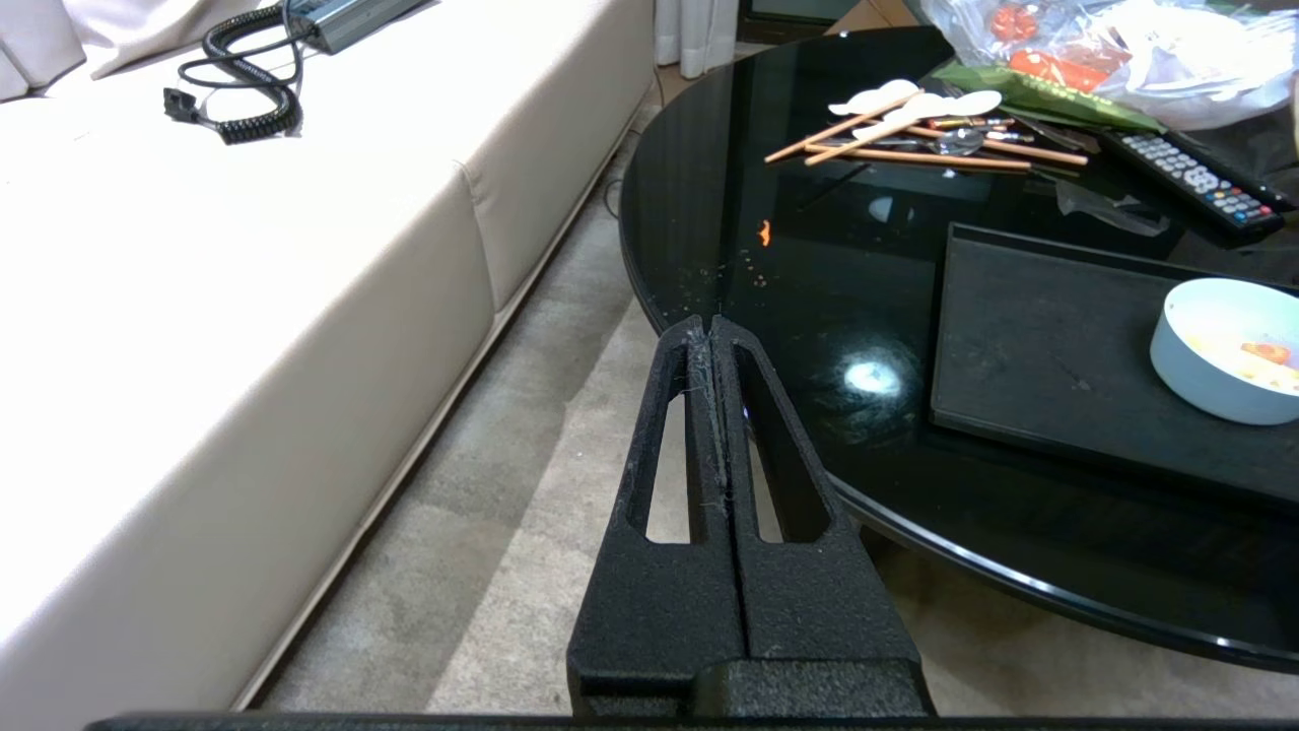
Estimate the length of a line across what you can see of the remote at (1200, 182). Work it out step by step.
True size ≈ 18.7 cm
Edge pixels: (1112, 131), (1279, 228)
Size in pixels = sqrt((1279 - 1112)^2 + (228 - 131)^2) = 193 px
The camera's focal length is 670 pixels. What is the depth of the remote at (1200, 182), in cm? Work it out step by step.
Distance = focal length * true size / size in pixels = 670 * 18.7 / 193 = 64.9 cm
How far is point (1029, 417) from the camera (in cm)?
47.8
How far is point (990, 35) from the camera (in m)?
0.96
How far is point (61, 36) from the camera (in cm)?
100.0
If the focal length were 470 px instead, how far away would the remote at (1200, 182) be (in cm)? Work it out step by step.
Distance = focal length * true size / size in pixels = 470 * 18.7 / 193 = 45.5 cm
